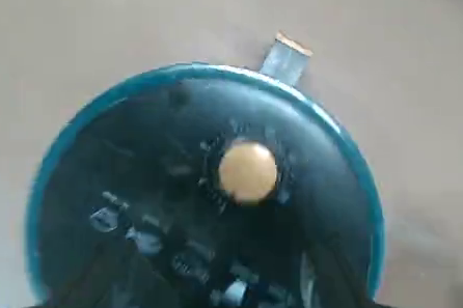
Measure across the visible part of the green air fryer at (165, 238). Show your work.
Physical size ≈ 20.8 cm
Edge pixels: (29, 277), (373, 181)
Size in the image = √((373 − 29)² + (277 − 181)²) = 357 px
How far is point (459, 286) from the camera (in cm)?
49.5
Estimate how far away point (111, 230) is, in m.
0.230
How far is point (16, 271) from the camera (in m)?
0.503
